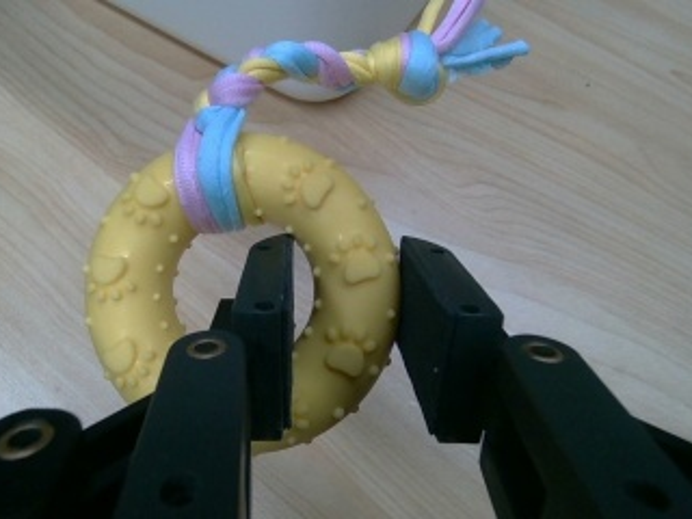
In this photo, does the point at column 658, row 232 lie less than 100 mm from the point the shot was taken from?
Nope.
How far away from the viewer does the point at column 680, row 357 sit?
22.0 cm.
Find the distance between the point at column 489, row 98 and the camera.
26.5 cm.
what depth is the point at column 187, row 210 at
9.2 cm.
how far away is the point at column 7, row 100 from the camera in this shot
24.1 cm.
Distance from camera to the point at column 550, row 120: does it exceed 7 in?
Yep.
